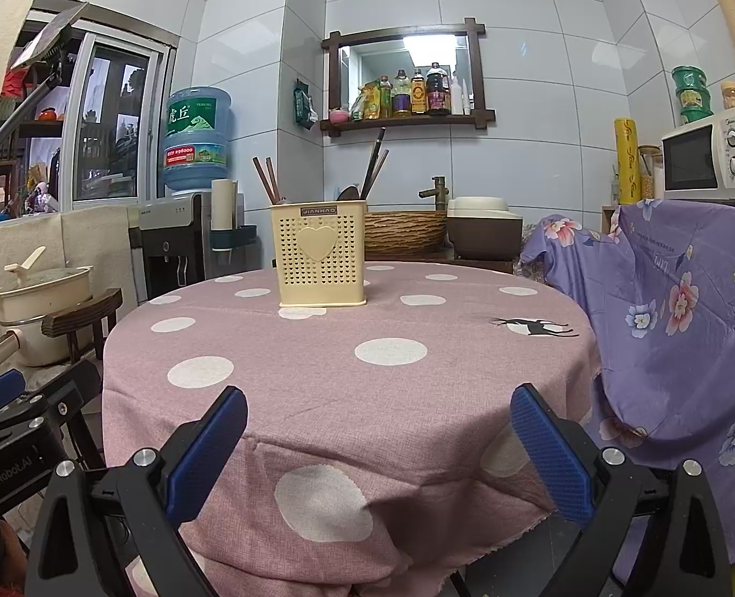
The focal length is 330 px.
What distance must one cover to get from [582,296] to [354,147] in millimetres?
1127

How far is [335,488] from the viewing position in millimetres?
176

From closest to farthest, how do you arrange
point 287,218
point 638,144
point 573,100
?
point 287,218, point 638,144, point 573,100

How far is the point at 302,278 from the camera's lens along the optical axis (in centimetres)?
48.0

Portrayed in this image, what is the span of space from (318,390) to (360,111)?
133.0cm

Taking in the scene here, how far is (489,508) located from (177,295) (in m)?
0.642

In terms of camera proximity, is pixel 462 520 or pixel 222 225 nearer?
pixel 462 520

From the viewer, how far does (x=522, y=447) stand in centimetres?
21.3

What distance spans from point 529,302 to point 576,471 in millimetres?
460

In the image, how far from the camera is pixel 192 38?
101.7 centimetres

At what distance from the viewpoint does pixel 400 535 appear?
7.25 inches

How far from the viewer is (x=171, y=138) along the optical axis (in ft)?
2.986

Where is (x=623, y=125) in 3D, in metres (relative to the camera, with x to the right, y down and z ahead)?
(0.975, -0.665, 0.843)

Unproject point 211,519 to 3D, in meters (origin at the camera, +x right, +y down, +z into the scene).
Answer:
(-0.103, 0.144, 0.161)

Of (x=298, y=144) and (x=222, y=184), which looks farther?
(x=298, y=144)

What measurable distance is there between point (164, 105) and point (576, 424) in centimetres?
156.1

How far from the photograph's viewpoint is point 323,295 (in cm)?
48.6

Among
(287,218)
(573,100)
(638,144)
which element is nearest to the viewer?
(287,218)

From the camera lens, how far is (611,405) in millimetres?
626

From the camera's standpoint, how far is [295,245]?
18.35 inches

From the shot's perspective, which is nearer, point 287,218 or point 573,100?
point 287,218

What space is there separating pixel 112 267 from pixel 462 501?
1.231m

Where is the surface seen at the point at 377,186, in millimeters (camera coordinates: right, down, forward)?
(42, -495, 1400)
